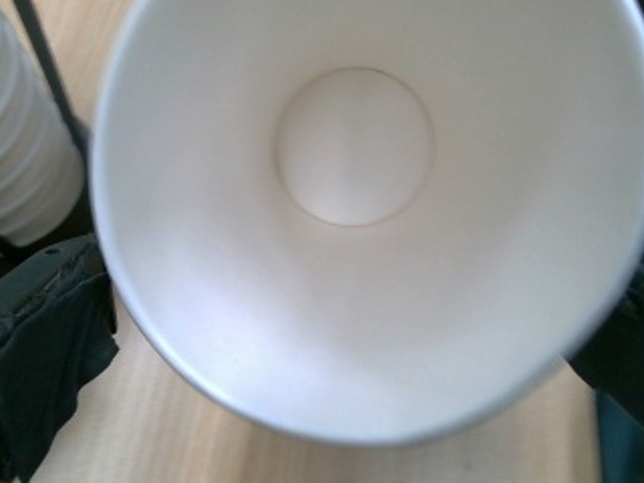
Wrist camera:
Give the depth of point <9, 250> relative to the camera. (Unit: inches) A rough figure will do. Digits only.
7
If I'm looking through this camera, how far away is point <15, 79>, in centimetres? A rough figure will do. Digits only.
14
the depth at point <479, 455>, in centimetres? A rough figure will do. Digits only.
21
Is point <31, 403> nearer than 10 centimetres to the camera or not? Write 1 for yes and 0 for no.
1
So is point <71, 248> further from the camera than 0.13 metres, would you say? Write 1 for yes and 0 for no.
0
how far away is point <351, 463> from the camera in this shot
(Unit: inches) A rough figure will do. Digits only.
8
